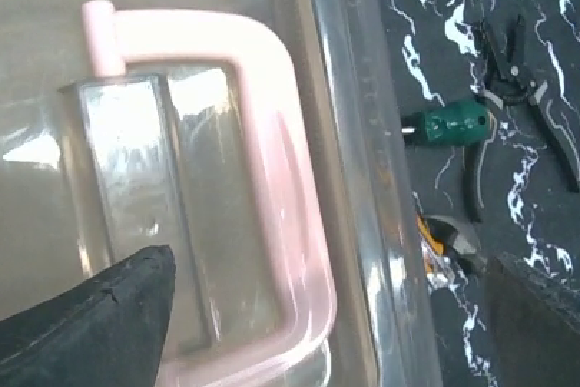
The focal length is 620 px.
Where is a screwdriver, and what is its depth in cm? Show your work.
Location: (454, 125)
Edges: (401, 122), (490, 122)
Span in pixels = 490 - 401 = 89 px
Actual span: about 6.7 cm
Depth = focal length * actual span / span in pixels = 620 * 6.7 / 89 = 46.7 cm
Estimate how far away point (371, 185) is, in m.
0.212
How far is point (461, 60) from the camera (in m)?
0.497
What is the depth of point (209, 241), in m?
0.182
